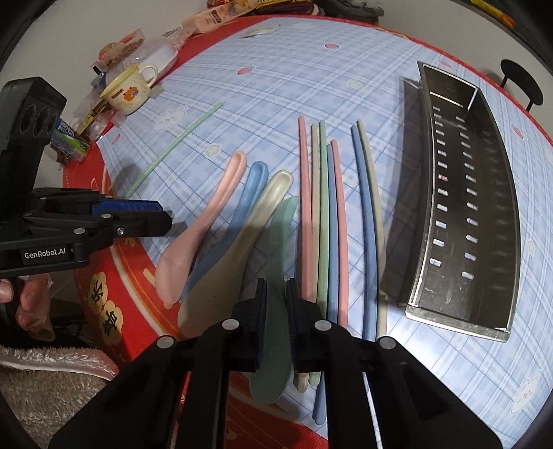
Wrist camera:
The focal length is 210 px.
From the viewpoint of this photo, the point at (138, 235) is 4.7 inches away.
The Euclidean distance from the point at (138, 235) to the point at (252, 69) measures 11.7 inches.
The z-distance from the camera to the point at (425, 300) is 4.6 inches.
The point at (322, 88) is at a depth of 8.3 inches.
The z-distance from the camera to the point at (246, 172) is 7.4 inches.
